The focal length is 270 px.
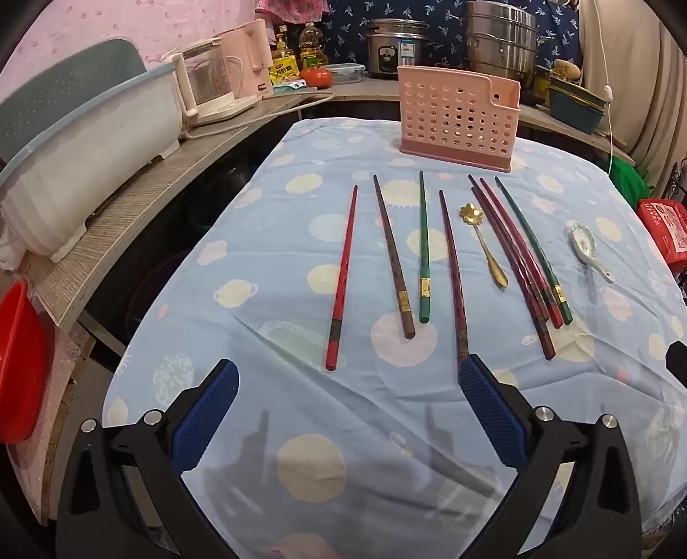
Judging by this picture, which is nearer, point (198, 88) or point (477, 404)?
point (477, 404)

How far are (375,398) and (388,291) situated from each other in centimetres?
9.1

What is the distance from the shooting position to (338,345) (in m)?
0.195

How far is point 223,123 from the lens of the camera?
484 mm

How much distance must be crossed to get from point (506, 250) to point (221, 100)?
2.157 feet

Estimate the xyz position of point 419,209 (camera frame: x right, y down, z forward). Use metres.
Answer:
(0.087, -0.080, 0.295)

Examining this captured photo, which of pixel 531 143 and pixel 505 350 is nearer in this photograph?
pixel 505 350

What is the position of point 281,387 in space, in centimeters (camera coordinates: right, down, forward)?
(-4.4, 7.7, 17.8)

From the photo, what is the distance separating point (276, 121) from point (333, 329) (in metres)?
0.654

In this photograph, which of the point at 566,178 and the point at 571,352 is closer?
the point at 571,352

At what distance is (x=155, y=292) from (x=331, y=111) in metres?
0.732

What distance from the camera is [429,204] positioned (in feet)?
0.985

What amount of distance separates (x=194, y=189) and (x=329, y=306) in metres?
0.592

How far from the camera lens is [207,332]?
0.215 m

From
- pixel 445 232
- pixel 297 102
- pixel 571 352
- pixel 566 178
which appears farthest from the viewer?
pixel 297 102

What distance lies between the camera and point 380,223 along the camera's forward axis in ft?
0.932

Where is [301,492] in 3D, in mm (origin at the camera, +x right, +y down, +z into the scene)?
(-26, 132, 128)

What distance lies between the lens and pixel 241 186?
62.8 cm

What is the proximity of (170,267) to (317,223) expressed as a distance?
0.510m

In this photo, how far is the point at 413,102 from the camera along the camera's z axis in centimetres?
33.5

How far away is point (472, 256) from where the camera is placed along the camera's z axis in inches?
9.44

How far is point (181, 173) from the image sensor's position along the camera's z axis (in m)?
0.319

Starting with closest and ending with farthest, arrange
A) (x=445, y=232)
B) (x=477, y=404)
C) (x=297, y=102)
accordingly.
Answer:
1. (x=477, y=404)
2. (x=445, y=232)
3. (x=297, y=102)
